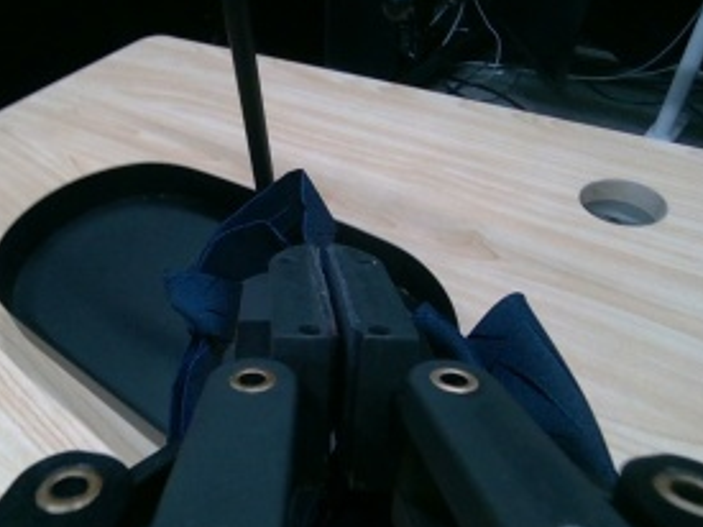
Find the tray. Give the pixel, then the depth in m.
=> (75,267), 0.347m
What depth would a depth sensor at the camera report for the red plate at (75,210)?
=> I don't see a red plate.
